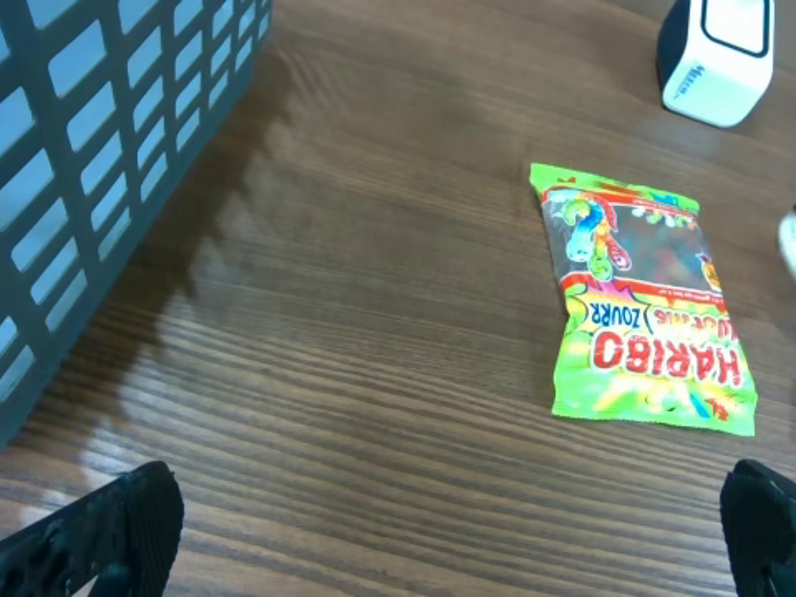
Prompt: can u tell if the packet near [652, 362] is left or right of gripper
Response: Right

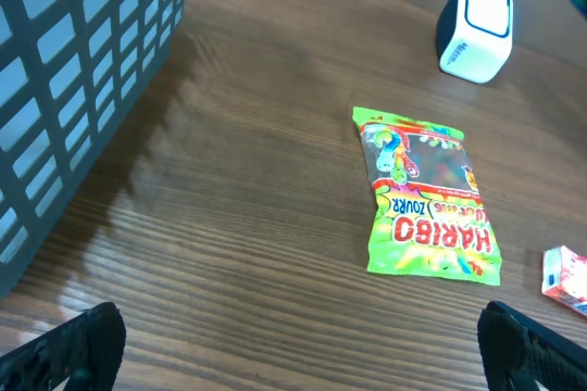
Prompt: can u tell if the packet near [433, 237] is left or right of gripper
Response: Right

